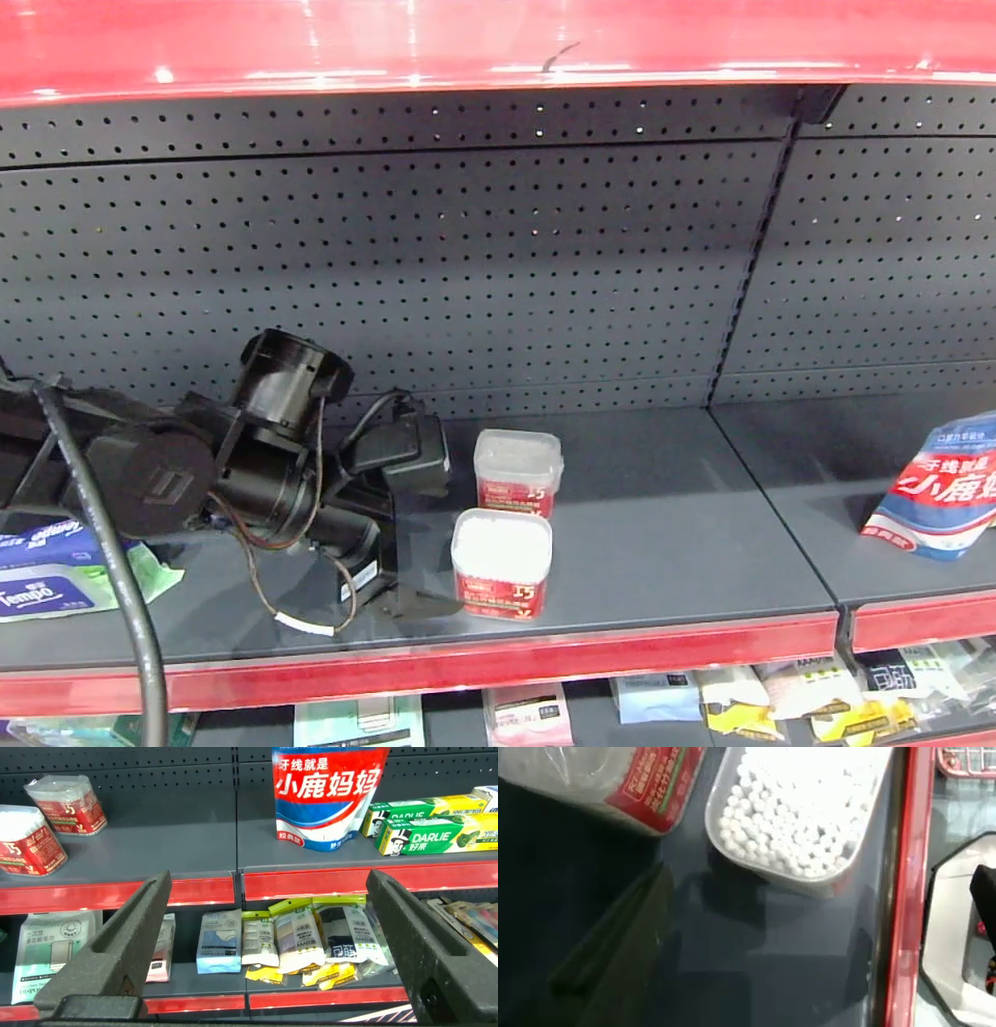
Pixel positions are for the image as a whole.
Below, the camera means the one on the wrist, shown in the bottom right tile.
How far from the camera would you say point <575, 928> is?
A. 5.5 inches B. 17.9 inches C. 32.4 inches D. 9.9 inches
D.
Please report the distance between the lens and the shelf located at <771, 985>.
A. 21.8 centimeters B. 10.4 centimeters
A.
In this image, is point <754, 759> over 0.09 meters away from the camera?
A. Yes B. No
A.
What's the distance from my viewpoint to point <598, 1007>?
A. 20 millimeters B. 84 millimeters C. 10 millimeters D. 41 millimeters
B.
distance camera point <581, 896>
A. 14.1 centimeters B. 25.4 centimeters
B.
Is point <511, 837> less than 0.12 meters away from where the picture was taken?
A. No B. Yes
A.
